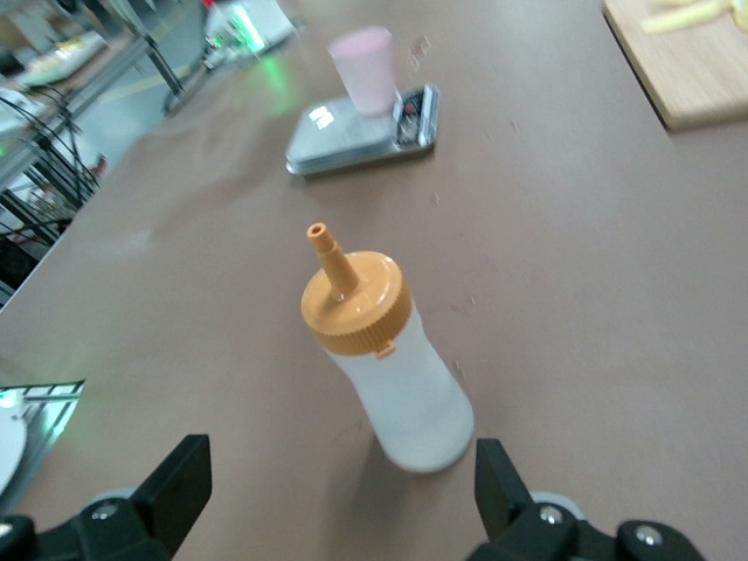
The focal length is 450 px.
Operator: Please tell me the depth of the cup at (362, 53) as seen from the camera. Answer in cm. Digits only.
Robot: 52.2
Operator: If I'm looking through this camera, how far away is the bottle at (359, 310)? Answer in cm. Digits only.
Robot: 20.7
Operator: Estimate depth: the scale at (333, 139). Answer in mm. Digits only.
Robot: 586
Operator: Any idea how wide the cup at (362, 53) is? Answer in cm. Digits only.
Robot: 6.7
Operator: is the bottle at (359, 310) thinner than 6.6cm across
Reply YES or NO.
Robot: YES
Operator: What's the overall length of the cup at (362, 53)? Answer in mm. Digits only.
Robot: 104
